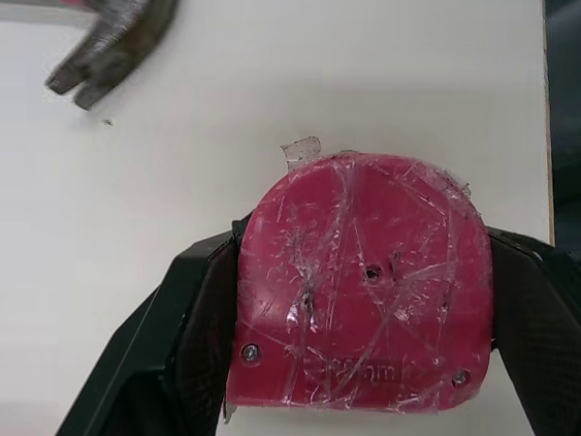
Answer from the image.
[request] Quick check: the pink tape measure wider than 0.08 m?
[a] Yes
[b] No
[reply] b
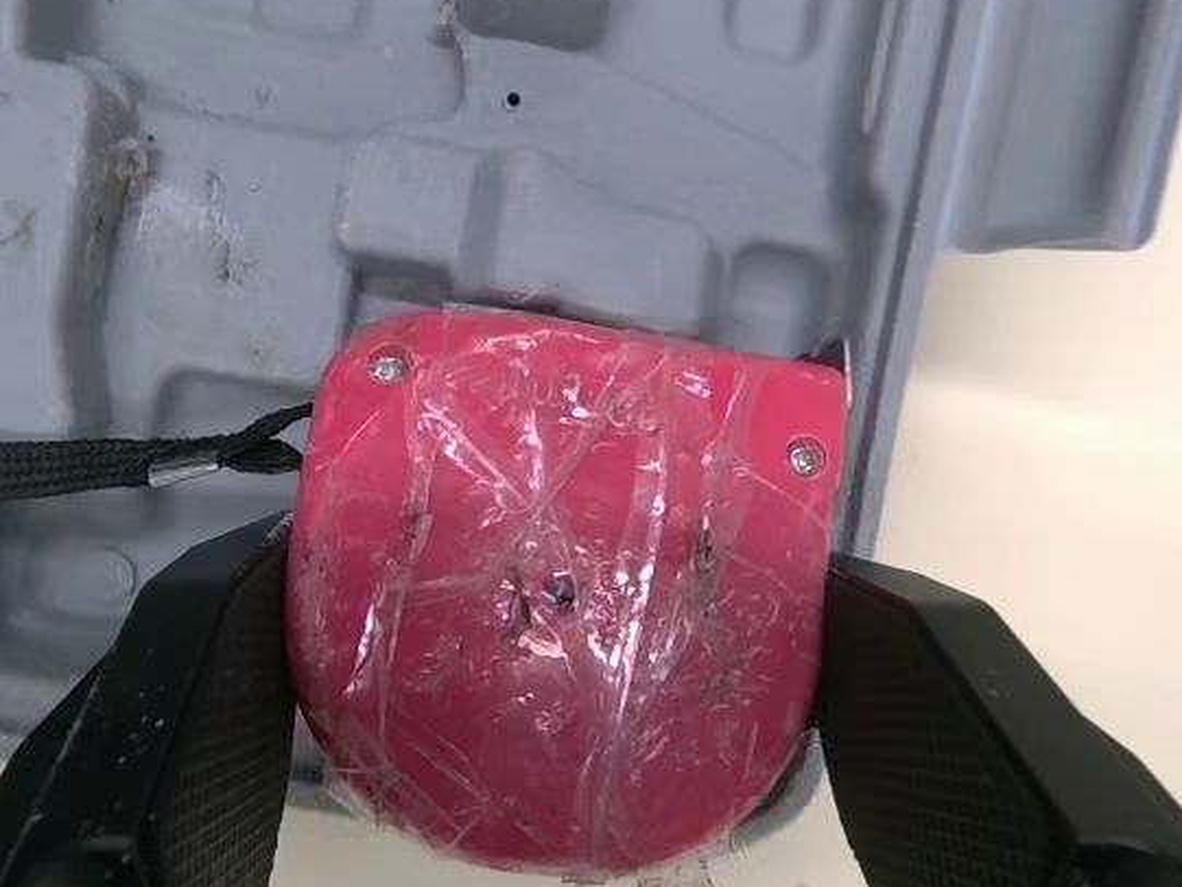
[request] Quick check: the red tape measure wider than 0.03 m?
[a] No
[b] Yes
[reply] b
